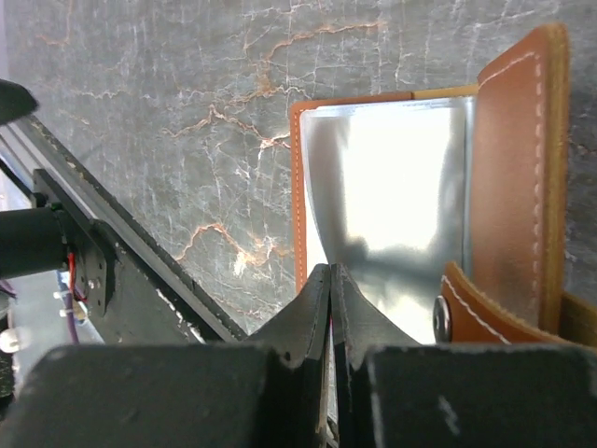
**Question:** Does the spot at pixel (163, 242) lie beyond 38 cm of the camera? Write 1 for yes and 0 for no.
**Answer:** 0

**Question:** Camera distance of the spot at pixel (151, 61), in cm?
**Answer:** 27.0

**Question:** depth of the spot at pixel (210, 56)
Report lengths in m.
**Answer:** 0.223

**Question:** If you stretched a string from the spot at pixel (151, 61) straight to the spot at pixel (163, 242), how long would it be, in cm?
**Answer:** 12.1

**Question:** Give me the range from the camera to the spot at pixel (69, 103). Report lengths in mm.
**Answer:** 389

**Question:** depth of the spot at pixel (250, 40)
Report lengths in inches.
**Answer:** 7.8

